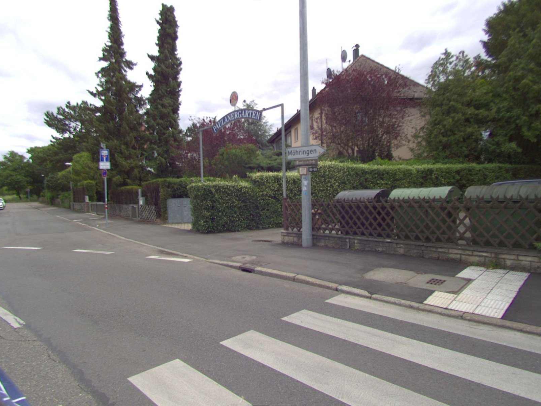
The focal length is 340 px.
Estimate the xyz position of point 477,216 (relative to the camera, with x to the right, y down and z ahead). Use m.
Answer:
(3.85, 0.25, 6.43)

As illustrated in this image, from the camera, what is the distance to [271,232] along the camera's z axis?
1250 cm

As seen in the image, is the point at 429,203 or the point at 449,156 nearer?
the point at 429,203

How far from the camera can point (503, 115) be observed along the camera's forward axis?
1666 centimetres

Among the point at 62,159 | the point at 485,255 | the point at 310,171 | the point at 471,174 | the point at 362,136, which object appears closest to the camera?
the point at 485,255

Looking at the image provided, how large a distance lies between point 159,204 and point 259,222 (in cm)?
682

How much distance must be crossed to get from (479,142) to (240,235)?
13.4 meters

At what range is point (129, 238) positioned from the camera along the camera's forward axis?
1297 cm

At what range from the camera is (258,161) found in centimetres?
1817

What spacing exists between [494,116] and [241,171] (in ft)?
42.9

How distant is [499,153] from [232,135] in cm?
1484

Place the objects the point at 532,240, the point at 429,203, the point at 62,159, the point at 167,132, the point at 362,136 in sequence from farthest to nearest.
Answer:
1. the point at 62,159
2. the point at 167,132
3. the point at 362,136
4. the point at 429,203
5. the point at 532,240

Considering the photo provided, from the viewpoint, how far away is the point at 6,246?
1122 cm

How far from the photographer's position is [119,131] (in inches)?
963

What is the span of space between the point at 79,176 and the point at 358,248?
36.0 metres

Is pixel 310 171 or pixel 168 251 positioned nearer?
pixel 168 251

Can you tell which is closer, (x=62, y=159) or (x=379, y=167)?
(x=379, y=167)

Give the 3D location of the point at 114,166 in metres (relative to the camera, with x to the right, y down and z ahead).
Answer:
(-10.84, -2.45, 23.10)

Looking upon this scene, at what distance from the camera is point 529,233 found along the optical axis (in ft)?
19.4

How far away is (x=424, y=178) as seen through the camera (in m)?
15.4

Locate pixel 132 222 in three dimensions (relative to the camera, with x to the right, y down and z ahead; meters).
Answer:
(-7.92, 1.08, 19.09)

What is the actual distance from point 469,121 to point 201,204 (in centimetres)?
1493

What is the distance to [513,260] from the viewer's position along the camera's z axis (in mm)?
5905
